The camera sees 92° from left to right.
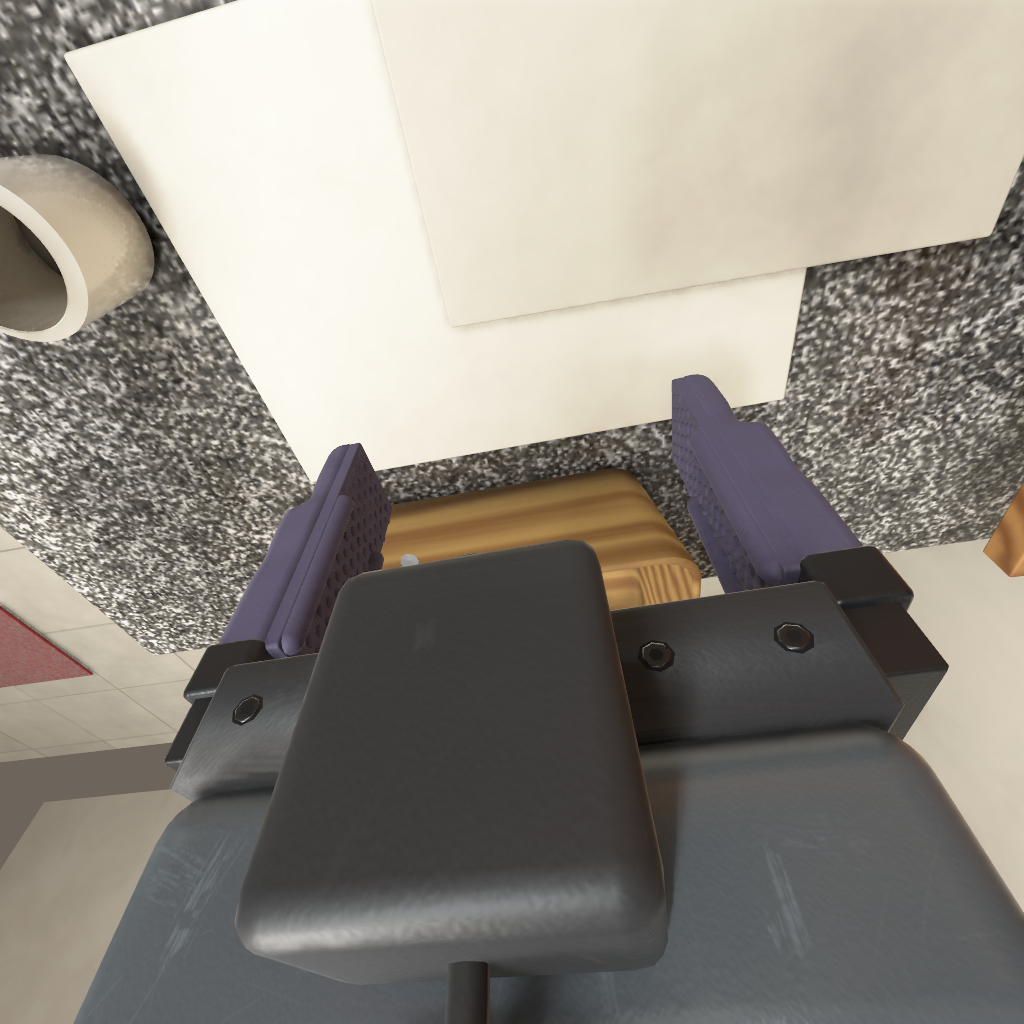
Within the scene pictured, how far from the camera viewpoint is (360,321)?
1.353 ft

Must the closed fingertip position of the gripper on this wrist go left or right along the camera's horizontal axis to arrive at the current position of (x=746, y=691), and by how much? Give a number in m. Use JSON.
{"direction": "right", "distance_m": 0.027}

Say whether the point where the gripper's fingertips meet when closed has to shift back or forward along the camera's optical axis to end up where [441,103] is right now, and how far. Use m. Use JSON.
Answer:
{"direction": "forward", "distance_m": 0.161}

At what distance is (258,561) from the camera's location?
0.607 metres

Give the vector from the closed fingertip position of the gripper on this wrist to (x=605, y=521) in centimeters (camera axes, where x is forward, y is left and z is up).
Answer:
(28.3, -8.1, -2.9)

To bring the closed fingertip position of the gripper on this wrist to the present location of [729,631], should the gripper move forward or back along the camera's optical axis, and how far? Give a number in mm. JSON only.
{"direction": "back", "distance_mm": 90}

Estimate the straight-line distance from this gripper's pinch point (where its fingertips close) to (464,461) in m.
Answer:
0.363

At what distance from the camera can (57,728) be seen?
261.2 centimetres

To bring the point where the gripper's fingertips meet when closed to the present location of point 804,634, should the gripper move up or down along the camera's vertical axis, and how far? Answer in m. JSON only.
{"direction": "down", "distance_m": 0.036}

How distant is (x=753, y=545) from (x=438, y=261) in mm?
363

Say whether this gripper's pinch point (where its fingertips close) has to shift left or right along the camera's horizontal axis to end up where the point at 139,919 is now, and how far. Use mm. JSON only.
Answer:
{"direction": "left", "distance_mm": 44}

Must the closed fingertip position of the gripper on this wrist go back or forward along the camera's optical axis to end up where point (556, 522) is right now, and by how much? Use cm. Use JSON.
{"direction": "forward", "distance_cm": 29.7}

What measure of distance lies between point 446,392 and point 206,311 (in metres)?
0.208

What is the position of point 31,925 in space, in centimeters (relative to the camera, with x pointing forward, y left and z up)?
(270.3, 263.6, -226.8)

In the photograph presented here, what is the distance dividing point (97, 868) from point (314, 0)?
4183 millimetres

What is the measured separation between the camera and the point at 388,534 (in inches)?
19.49

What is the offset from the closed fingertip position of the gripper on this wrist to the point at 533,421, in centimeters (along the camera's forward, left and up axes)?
(31.9, -1.9, 6.7)

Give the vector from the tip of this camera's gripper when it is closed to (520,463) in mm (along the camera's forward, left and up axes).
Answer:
(361, -7, 31)

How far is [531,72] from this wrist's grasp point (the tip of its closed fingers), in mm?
297

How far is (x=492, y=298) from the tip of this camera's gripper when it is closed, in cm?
28.4
